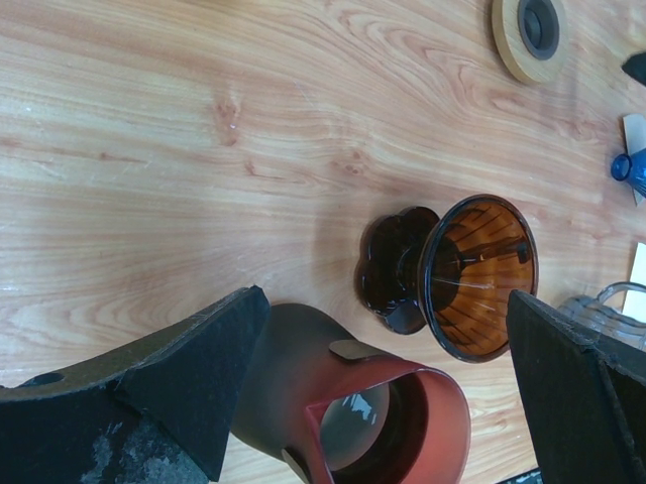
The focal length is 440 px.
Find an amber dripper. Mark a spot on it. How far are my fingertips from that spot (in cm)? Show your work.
Where the fingertips would meet: at (380, 297), depth ~ 14.9 cm
Amber dripper: at (443, 267), depth ~ 32.9 cm
Ahead = object depth - fingertip depth = 32.9 - 14.9 = 18.0 cm
Right of the fingertips ~ 4.6 cm
Down from the fingertips ~ -0.1 cm
Distance = sqrt(ahead**2 + right**2 + down**2) = sqrt(18.0**2 + 4.6**2 + (-0.1)**2) = 18.6 cm
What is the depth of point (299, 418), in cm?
17.4
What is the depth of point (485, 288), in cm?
32.1
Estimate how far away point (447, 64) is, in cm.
36.0
